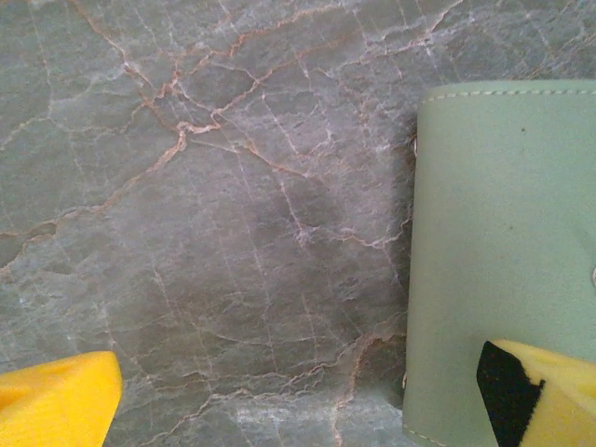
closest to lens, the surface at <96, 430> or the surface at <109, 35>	The surface at <96, 430>.
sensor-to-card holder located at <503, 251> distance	10.0 cm.
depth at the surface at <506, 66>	12.4 cm.
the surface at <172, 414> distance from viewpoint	12.3 cm.
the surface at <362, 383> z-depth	12.3 cm.
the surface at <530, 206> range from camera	9.8 cm.
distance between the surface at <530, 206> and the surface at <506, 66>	5.6 cm.
